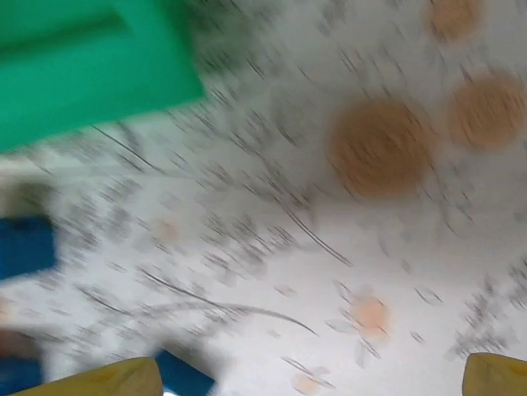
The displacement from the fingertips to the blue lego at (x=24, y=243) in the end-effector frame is 5 in to the left, 0 in up and 3 in forward.
